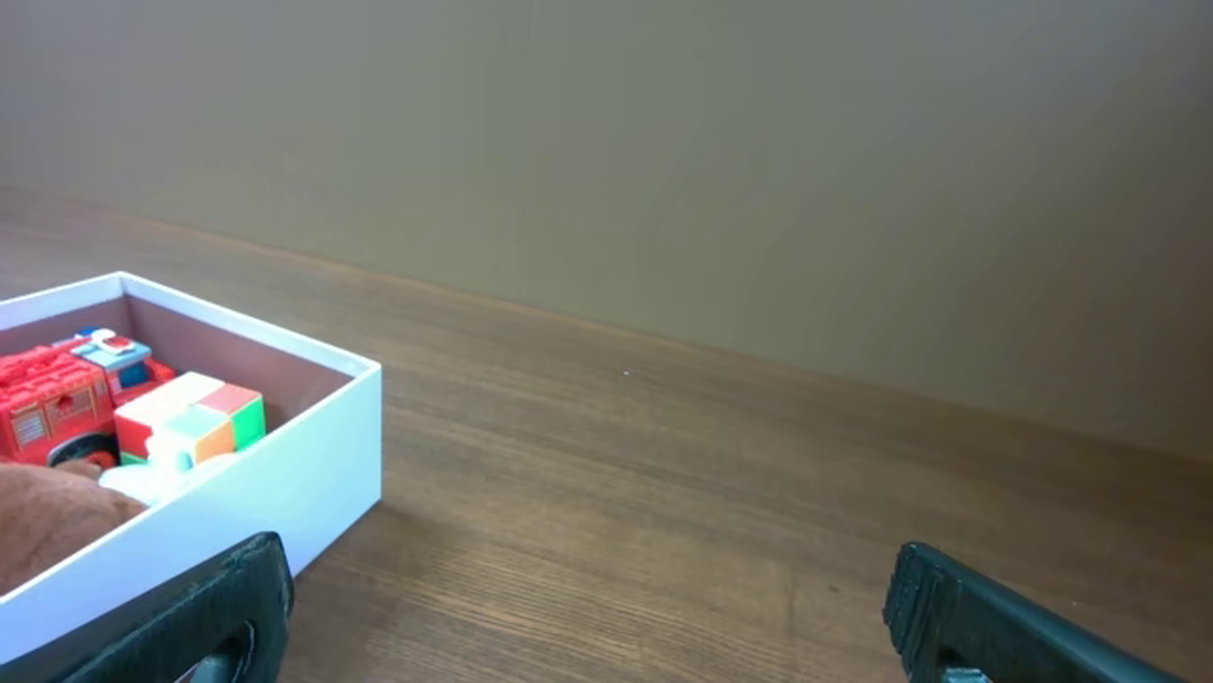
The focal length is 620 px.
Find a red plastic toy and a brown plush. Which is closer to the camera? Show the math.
Red plastic toy: pixel (69, 380), depth ≈ 30.2 cm
Brown plush: pixel (61, 511), depth ≈ 22.3 cm
Compare the depths: 22.3 < 30.2
Closer: brown plush
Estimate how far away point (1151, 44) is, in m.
0.467
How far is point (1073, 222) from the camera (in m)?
0.525
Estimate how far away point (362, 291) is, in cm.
61.3
